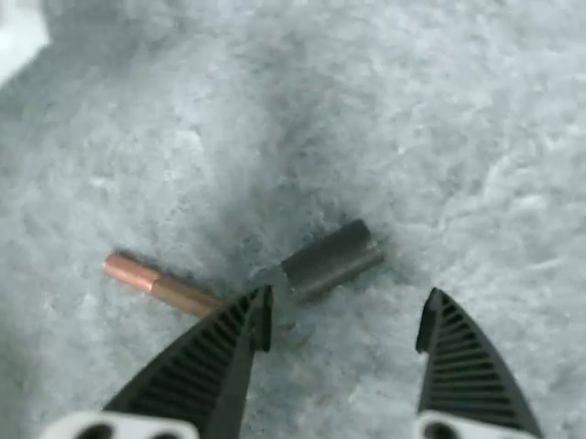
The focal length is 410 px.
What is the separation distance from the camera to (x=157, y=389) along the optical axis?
3.26 inches

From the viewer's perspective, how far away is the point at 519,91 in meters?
0.161

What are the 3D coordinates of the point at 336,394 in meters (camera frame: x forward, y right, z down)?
(0.144, 0.011, 0.061)

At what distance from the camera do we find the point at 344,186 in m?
0.165

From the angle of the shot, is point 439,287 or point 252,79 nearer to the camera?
point 439,287

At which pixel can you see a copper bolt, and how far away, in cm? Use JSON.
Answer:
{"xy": [159, 283], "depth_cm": 16.3}

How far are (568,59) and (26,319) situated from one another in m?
0.248

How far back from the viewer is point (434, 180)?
0.158 metres

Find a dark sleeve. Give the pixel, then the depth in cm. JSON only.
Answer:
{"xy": [330, 260], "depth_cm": 14.6}

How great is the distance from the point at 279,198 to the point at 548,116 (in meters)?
0.107

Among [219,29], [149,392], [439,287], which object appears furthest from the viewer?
[219,29]

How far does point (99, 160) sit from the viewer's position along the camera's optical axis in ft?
0.627

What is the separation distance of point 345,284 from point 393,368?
3.3 centimetres

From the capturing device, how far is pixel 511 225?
148 mm

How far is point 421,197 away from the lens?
157 mm

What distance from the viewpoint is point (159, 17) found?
210 mm

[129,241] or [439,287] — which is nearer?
[439,287]

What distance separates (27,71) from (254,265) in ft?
0.561

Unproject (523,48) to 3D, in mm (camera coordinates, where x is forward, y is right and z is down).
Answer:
(166, 88, -69)
